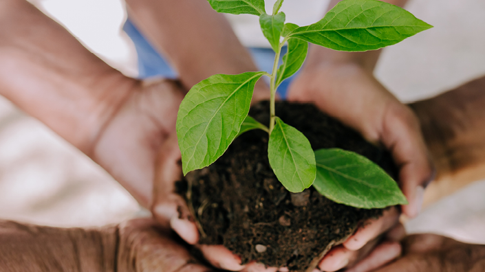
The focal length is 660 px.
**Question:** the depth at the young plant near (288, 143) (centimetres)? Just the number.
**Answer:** 32.5

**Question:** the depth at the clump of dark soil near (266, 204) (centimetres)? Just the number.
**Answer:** 37.1

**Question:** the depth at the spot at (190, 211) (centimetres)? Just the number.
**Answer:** 39.8

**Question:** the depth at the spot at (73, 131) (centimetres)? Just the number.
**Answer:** 47.8

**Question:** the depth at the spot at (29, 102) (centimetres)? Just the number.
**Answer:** 48.6

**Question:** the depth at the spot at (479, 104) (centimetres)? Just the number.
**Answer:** 49.4

